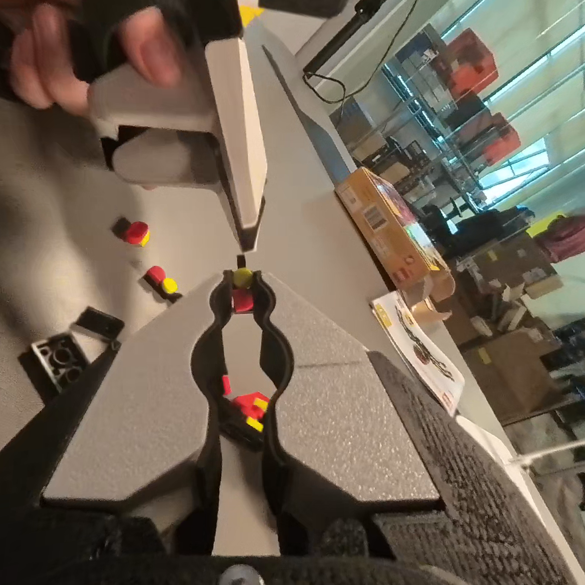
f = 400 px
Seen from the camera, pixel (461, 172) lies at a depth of 5271 millimeters.
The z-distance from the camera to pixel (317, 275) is 359 millimeters.
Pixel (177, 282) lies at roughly 207 millimeters from the camera.
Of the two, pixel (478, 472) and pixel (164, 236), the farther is pixel (164, 236).
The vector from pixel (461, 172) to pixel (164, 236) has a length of 5627 millimeters.
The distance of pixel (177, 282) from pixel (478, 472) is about 169 millimeters.
